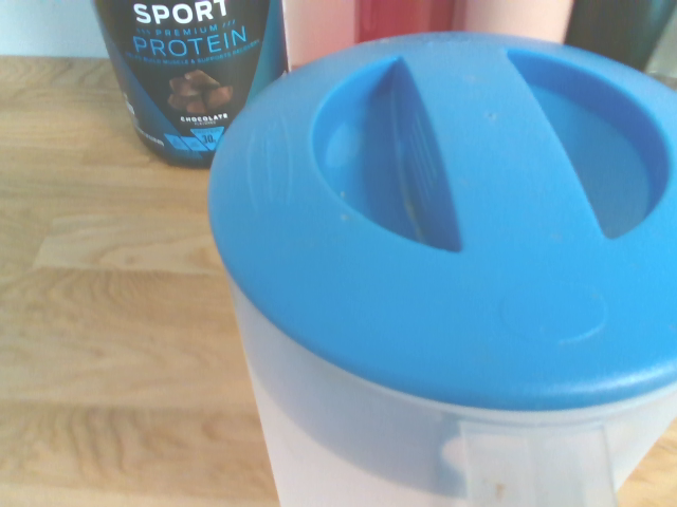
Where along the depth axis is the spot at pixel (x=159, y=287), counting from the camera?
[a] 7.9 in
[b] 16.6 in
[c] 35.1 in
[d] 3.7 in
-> b
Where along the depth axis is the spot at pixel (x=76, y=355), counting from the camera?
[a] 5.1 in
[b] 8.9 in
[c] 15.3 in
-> c
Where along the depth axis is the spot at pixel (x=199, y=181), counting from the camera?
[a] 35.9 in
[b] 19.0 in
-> b
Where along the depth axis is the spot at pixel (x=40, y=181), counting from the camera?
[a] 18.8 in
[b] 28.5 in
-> a
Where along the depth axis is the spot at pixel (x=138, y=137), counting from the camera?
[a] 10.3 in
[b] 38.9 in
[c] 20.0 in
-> c
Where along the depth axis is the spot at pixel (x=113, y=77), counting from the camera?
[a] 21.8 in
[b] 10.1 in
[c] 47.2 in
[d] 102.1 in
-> a
